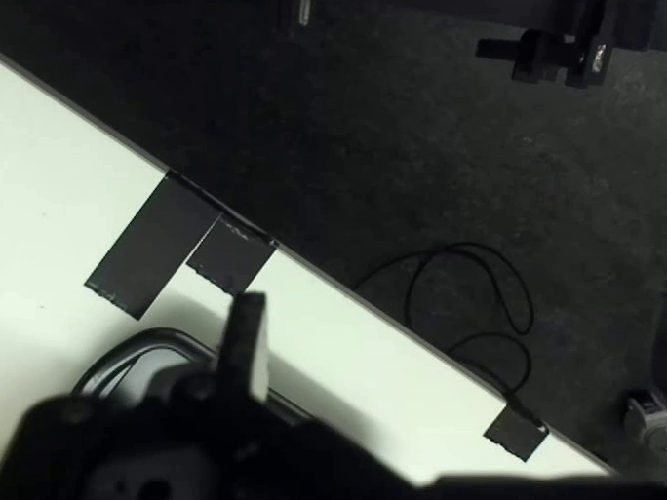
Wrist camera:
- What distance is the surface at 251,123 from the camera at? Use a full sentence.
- From the lens, the surface at 251,123 is about 1.4 metres away.
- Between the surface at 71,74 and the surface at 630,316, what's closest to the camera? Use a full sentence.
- Of the surface at 630,316 and the surface at 71,74, the one nearer the lens is the surface at 71,74.
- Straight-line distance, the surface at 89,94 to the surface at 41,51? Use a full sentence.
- The estimated distance from the surface at 41,51 to the surface at 89,94 is 0.1 metres.
